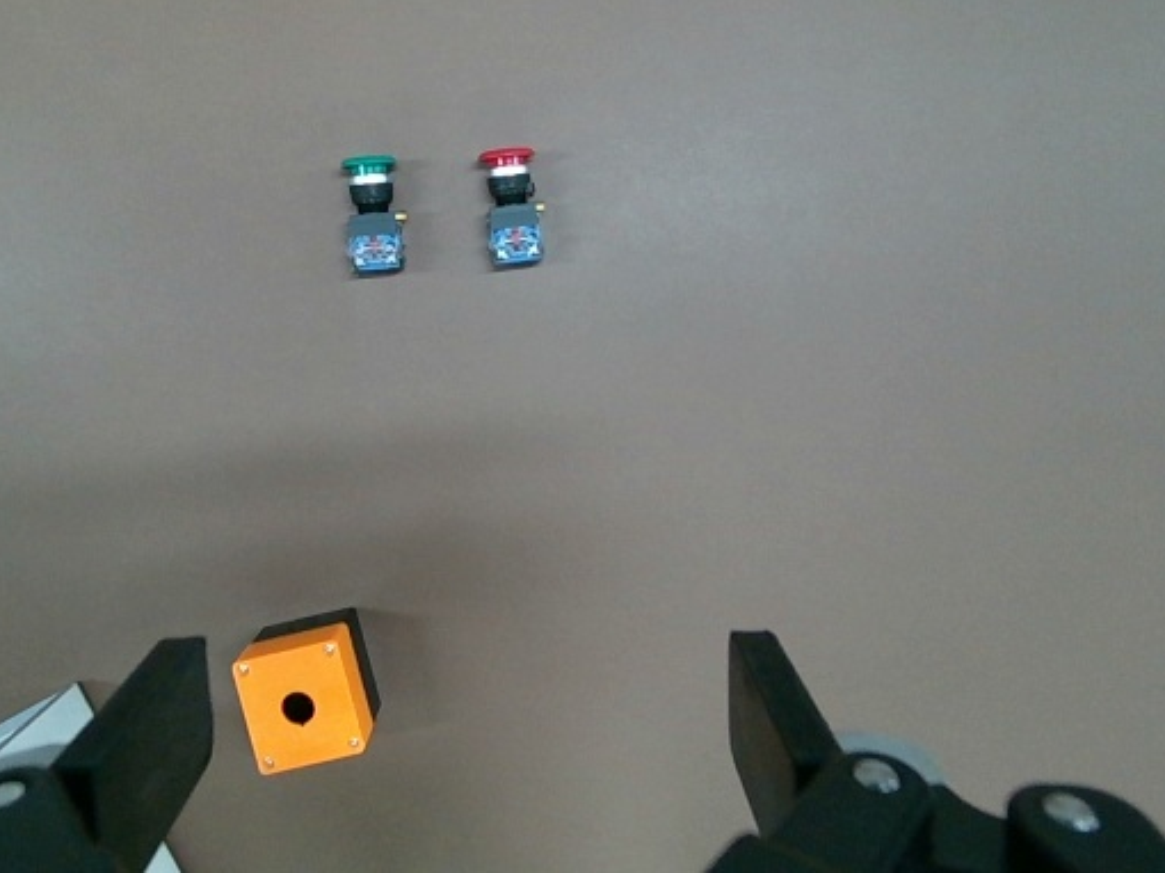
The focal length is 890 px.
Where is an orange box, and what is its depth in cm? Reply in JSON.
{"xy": [304, 689], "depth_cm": 57.9}
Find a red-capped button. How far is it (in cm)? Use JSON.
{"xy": [512, 211], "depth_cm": 59.5}
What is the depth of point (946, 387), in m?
0.625
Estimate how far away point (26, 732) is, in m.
0.571
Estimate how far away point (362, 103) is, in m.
0.620
